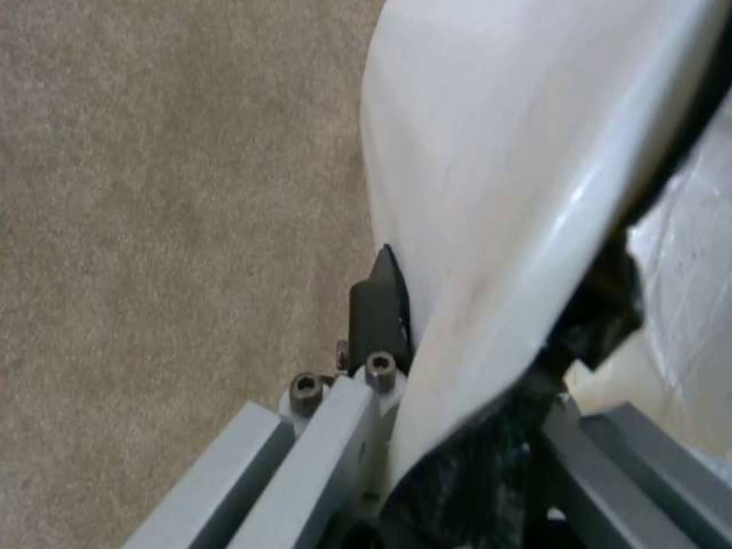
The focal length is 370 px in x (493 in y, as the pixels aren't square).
**Depth ordering question: the crinkled black bag at pixel (465, 473) in front of the spot at (241, 255) relative to the camera? Write 1 for yes and 0 for no.**
1

**Along the viewing direction, how far away is the spot at (236, 515), in m? Number only.**
0.068

**What's the depth of the spot at (67, 182) in this frame, in m? Number only.**
0.310

